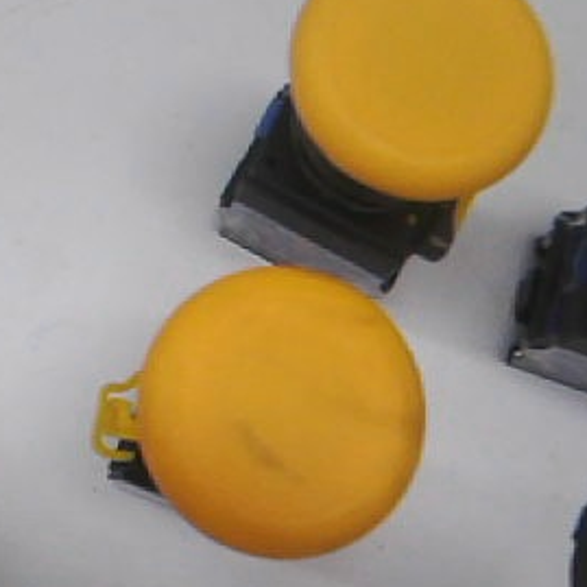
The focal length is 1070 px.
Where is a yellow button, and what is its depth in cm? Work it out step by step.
Pixel: (420, 53)
Endpoints: (291, 72), (550, 72)
Size in pixels = 550 - 291 = 259 px
Actual size ≈ 3.7 cm
Distance from the camera = focal length · actual size / size in pixels = 1070 · 3.7 / 259 = 15.3 cm
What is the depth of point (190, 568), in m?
0.20
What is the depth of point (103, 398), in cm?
17.3
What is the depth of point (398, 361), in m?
0.14
